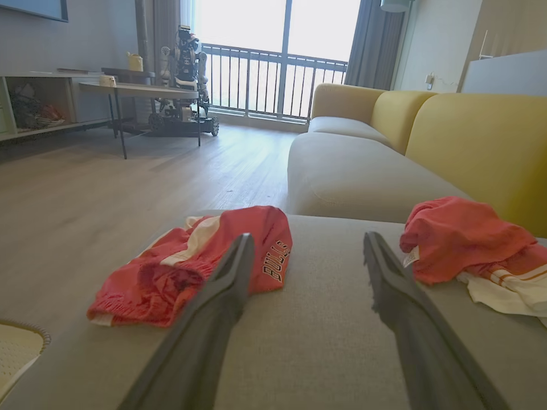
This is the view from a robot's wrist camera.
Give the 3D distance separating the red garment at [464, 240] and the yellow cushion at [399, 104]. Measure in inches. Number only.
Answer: 75.4
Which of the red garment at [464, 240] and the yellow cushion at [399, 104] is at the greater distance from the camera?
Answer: yellow cushion
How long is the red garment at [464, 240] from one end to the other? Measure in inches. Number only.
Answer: 6.8
